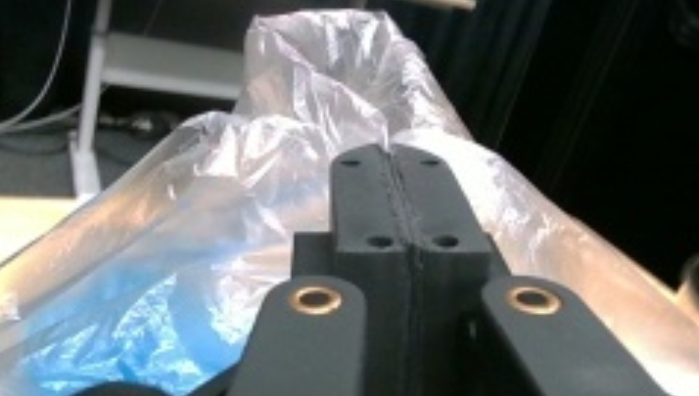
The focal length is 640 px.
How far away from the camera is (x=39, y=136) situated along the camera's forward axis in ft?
5.911

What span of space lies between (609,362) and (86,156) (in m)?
1.803

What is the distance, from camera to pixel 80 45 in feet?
5.865

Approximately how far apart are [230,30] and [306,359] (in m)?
2.032

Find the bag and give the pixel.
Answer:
(136, 283)

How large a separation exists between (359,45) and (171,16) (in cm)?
188.8

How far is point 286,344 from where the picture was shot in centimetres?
6.4

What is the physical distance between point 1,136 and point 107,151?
0.942 ft

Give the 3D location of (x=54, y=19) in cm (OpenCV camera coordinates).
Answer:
(-83.8, -50.7, 174.2)

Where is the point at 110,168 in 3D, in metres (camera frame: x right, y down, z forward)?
(-0.677, -0.083, 1.767)

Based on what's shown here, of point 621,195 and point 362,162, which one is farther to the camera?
point 621,195

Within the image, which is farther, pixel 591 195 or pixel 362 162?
pixel 591 195

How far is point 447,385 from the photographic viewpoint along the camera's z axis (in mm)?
85

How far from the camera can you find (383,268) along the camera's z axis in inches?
3.18

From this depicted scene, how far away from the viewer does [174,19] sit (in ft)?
6.266

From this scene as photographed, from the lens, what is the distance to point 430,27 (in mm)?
2276

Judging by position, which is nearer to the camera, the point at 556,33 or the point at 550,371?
the point at 550,371

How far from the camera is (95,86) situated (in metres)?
1.656
